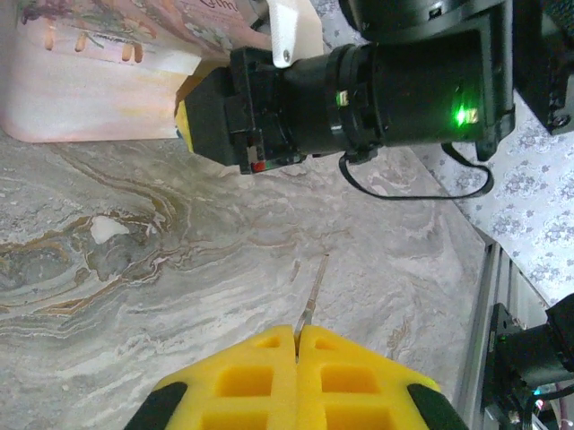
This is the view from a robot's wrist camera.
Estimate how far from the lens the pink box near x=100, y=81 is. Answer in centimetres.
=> 19.5 centimetres
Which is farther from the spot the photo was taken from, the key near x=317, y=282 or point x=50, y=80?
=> The key near x=317, y=282
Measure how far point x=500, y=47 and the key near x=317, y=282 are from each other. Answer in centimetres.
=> 21.9 centimetres
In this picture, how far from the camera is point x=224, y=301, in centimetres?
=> 24.0 centimetres
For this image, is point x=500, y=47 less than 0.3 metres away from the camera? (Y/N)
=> Y
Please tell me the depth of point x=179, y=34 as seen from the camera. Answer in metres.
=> 0.217 metres
